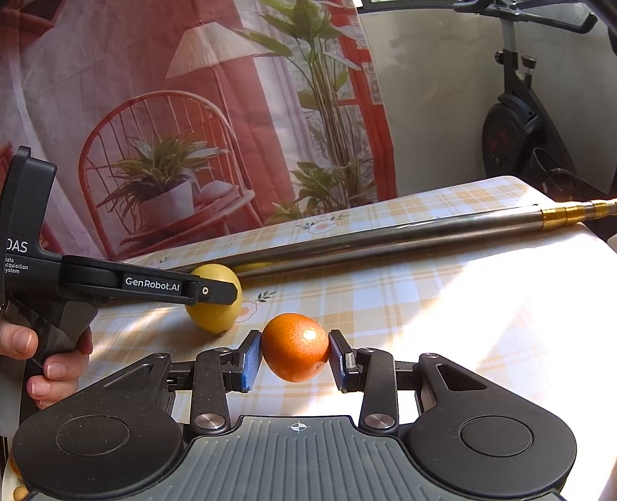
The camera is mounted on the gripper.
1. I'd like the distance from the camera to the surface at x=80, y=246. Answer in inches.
Looks like 22.9 inches.
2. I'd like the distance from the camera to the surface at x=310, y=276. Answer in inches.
Looks like 11.5 inches.
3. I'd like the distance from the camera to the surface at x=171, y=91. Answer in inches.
Looks like 21.0 inches.
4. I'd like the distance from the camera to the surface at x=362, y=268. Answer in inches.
Looks like 10.8 inches.
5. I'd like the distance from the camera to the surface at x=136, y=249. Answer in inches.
Looks like 26.0 inches.
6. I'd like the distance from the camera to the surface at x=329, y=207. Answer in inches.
Looks like 33.7 inches.
